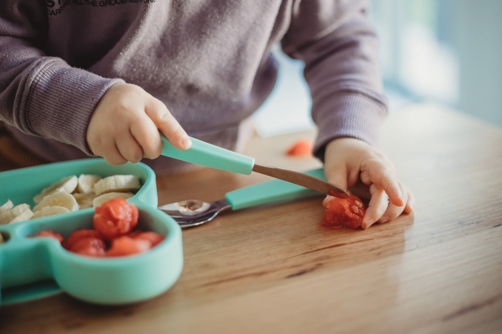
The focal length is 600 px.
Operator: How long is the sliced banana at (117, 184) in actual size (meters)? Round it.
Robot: 0.03 metres.
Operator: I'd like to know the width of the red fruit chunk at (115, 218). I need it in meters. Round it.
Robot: 0.03 metres.
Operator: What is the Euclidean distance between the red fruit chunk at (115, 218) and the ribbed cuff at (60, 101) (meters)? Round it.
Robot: 0.10 metres.
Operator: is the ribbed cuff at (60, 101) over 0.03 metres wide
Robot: Yes.
